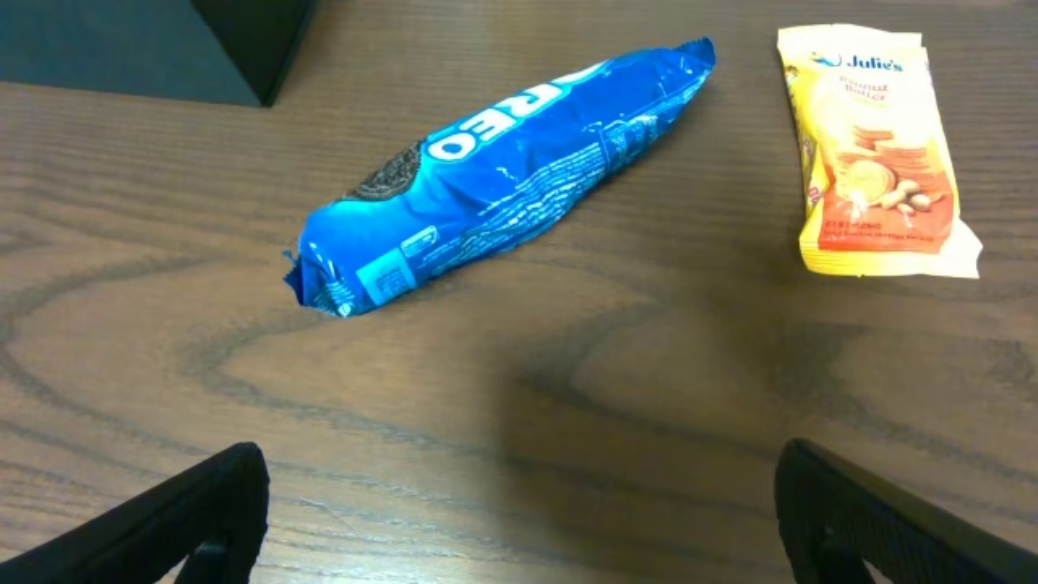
Operator: How wide must the gripper open to fit around the blue Oreo pack? Tell me briefly.
Robot: 53 mm
Operator: depth from camera for the blue Oreo pack
Tell me briefly.
Robot: Somewhere near 193 mm.
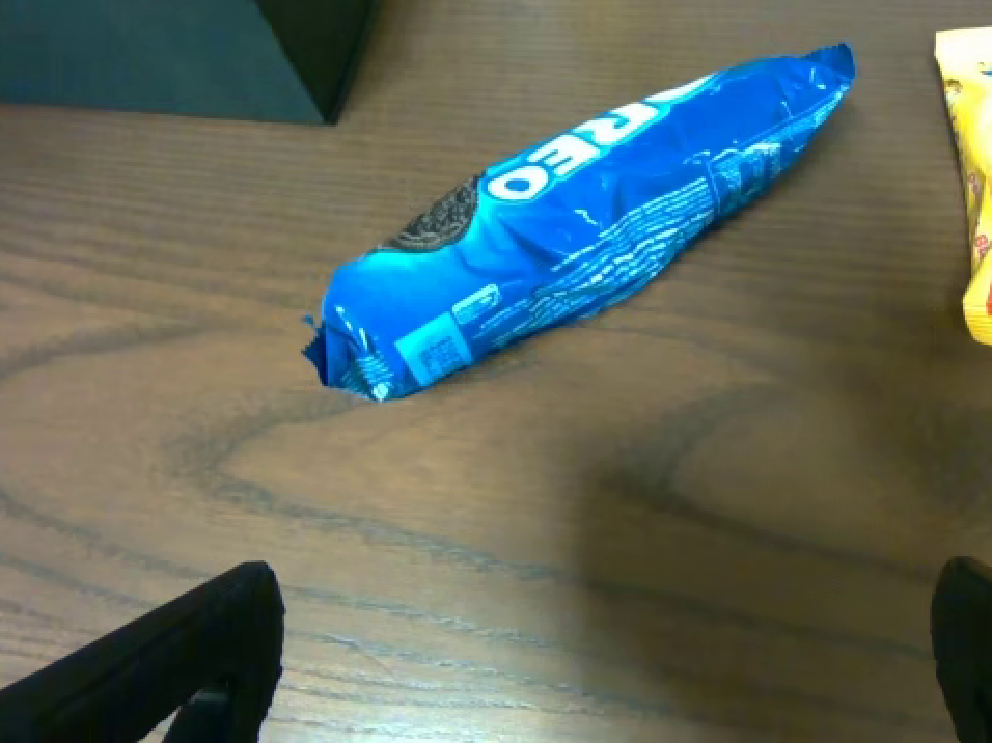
Operator: depth from camera for the blue Oreo pack
Tell me briefly.
Robot: Somewhere near 192 mm.
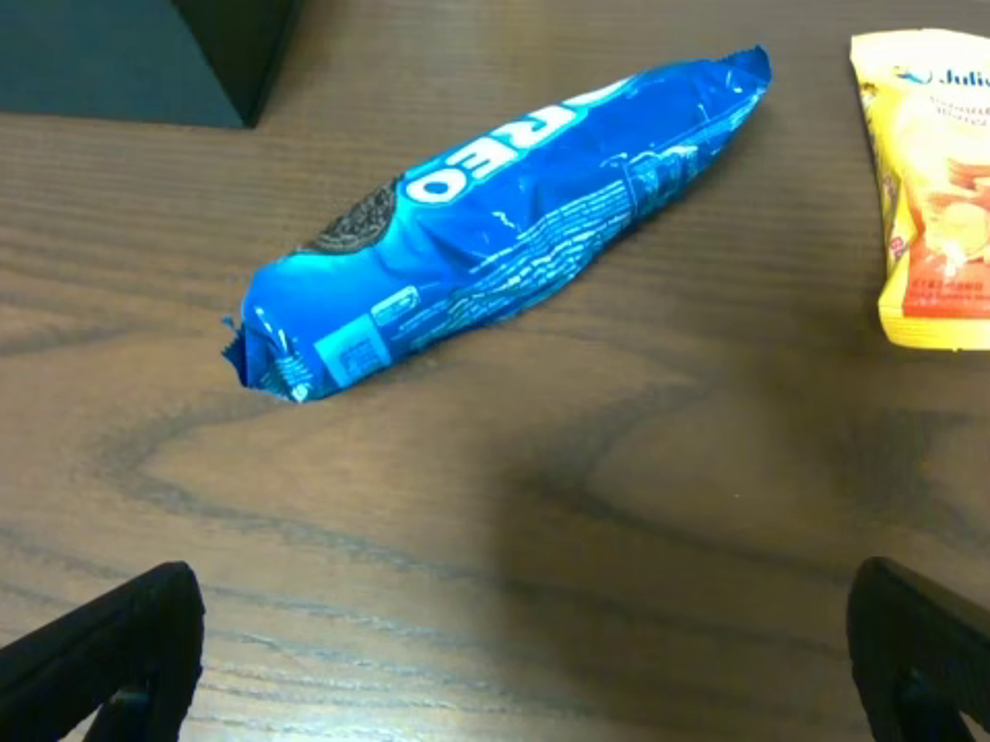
Operator: depth from camera for the blue Oreo pack
Tell me briefly.
Robot: Somewhere near 192 mm.
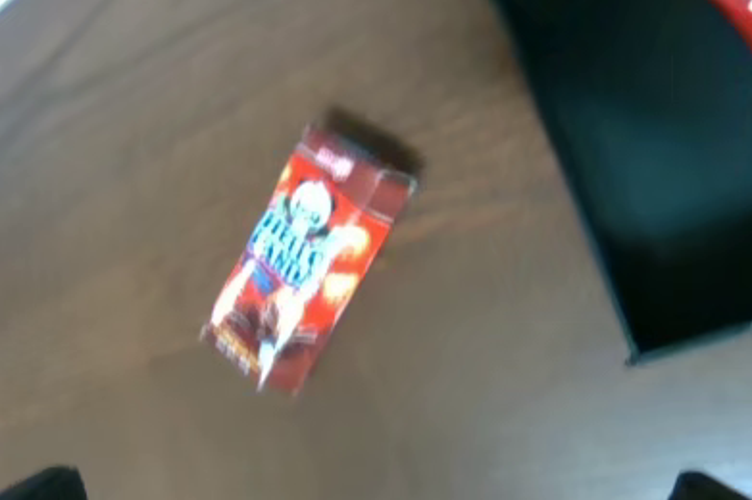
Operator: depth from camera for the box at (641, 66)
Tell me briefly.
Robot: Somewhere near 311 mm.
